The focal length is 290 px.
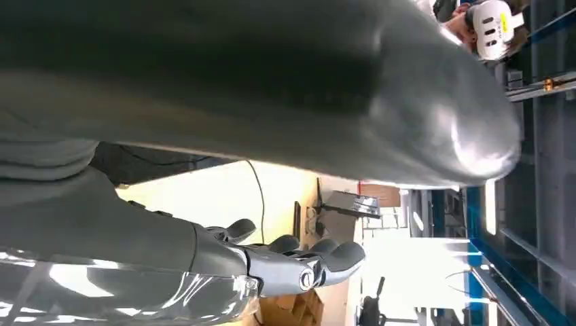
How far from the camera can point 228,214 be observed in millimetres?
616
